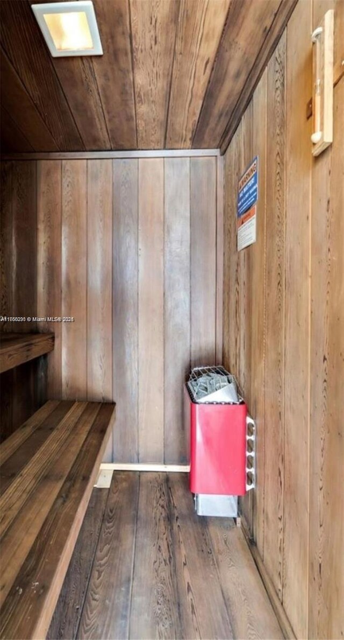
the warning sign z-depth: 1.20 metres
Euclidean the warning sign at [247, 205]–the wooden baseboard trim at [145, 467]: 1.25 metres
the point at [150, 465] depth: 1.60 metres
